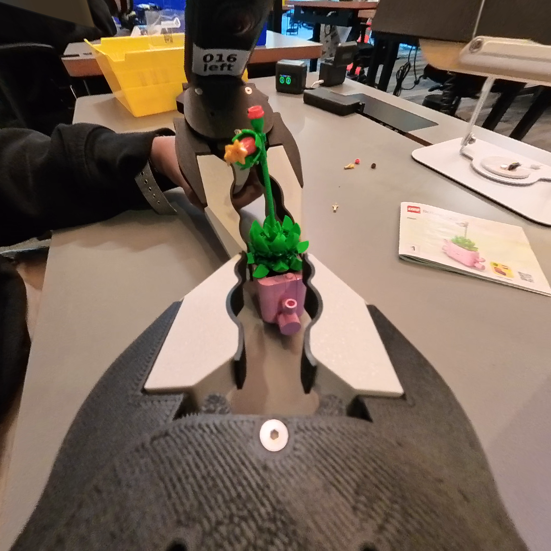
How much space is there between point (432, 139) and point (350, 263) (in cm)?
38.2

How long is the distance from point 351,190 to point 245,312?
0.238m

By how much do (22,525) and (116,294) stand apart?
14.7 cm

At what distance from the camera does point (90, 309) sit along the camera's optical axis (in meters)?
0.203

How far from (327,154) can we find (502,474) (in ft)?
1.376

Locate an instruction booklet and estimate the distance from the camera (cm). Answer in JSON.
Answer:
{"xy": [465, 247], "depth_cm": 24.8}

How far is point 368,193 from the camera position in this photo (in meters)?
0.319

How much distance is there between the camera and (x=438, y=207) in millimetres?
290

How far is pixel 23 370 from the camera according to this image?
0.184m

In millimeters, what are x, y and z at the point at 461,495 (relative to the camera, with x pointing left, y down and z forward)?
(-34, 40, 42)

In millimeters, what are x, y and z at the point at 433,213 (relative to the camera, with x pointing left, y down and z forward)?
(-194, -76, 283)

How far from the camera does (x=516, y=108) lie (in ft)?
8.352

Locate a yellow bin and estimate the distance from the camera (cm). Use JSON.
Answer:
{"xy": [140, 74], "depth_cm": 45.4}

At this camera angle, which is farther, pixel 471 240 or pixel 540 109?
pixel 540 109

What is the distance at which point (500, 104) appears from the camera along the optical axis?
56.78 inches

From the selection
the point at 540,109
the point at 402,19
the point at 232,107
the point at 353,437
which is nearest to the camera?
the point at 353,437

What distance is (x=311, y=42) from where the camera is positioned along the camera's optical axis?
78.7 centimetres

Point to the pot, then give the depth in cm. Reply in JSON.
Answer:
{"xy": [275, 295], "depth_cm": 15.9}

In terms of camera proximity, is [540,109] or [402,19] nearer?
[402,19]

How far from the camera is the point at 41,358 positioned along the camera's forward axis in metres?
0.176
